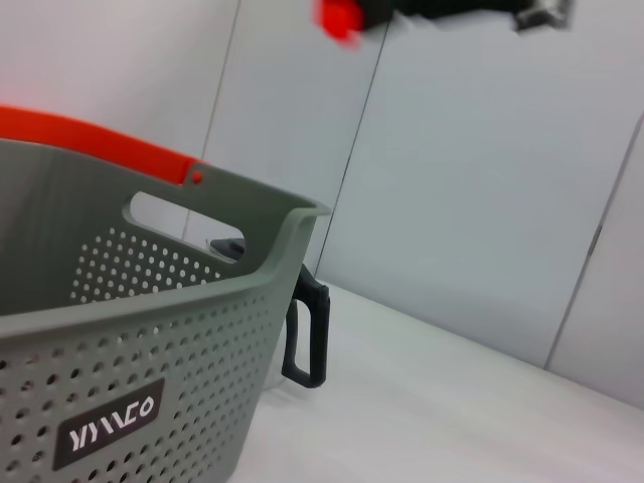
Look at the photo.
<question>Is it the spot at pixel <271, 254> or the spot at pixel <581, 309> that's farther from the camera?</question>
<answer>spot at pixel <581, 309></answer>
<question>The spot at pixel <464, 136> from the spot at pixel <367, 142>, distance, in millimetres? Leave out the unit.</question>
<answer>149</answer>
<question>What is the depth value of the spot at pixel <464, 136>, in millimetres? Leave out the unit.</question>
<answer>891</answer>
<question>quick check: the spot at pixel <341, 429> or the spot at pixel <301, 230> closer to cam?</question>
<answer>spot at pixel <301, 230></answer>
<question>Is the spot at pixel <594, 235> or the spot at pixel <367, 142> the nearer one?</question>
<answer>spot at pixel <594, 235></answer>
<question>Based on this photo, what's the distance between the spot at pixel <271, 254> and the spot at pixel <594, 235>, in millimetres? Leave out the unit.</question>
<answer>632</answer>
